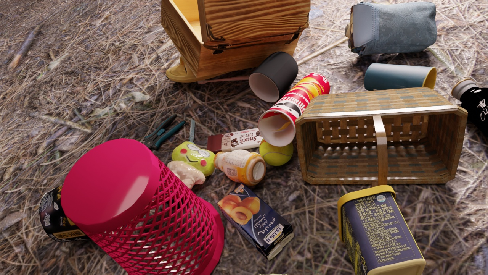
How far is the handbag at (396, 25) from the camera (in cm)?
81.6
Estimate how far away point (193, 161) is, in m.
0.671
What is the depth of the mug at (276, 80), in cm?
82.9
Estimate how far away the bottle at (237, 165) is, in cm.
67.3
